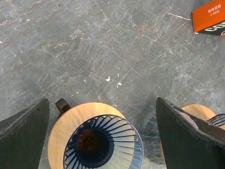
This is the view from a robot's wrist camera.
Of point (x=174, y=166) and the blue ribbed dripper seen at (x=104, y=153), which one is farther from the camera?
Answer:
blue ribbed dripper seen at (x=104, y=153)
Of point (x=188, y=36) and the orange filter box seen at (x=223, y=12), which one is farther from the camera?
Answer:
point (x=188, y=36)
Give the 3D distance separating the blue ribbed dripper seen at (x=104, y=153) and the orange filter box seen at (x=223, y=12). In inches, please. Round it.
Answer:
14
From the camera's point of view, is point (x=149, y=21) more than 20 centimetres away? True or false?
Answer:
true
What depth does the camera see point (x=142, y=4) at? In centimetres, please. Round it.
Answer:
44
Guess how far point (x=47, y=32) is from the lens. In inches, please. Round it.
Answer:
14
